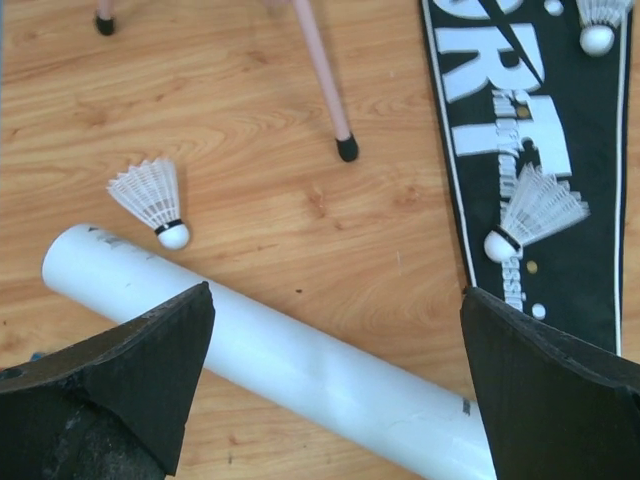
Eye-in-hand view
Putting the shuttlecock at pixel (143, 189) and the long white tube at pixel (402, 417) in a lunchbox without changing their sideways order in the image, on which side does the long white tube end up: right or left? Right
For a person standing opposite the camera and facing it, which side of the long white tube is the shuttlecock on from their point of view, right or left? Right
